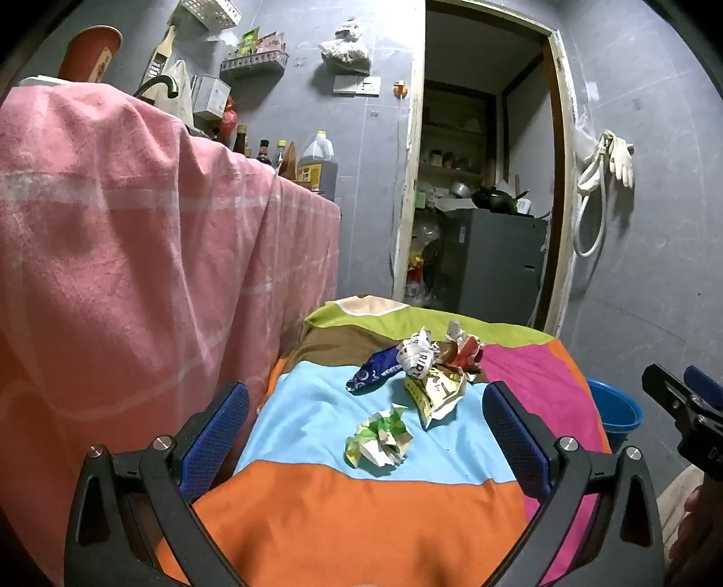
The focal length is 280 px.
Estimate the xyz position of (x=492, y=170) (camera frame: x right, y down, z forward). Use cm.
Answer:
(105.8, -110.0, 190.3)

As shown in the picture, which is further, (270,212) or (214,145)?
(270,212)

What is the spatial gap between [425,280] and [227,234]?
1813 mm

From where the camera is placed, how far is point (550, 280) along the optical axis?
3.360ft

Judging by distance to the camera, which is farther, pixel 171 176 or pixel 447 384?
pixel 447 384

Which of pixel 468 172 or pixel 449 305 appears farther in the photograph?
pixel 468 172

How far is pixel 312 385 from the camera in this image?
0.933ft

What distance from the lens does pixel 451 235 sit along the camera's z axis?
152.7 cm

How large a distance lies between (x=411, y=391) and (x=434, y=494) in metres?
0.130

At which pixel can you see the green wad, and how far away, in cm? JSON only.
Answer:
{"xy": [378, 437], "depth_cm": 20.4}

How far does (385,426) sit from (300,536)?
11.5cm

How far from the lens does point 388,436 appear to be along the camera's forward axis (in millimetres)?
201

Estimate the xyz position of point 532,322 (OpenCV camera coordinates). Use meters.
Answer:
(0.926, 0.095, 1.313)

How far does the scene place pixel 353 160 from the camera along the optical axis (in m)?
0.872

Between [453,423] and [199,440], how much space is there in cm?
24.5

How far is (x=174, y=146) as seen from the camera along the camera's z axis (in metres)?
0.104

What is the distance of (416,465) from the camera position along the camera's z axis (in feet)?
0.639

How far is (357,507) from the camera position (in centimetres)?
15.2
